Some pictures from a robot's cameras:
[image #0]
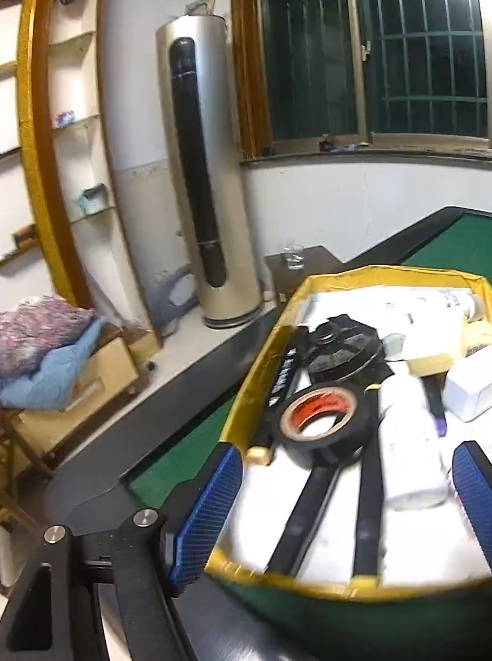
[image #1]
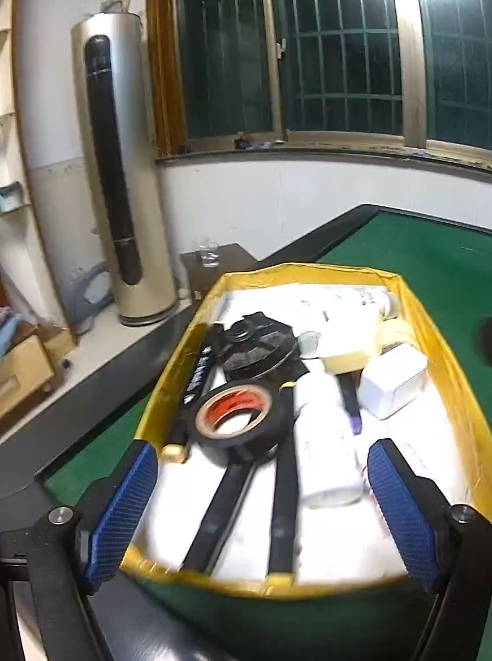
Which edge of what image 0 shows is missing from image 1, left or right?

Left

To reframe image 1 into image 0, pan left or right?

Left

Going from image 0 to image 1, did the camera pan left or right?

Right

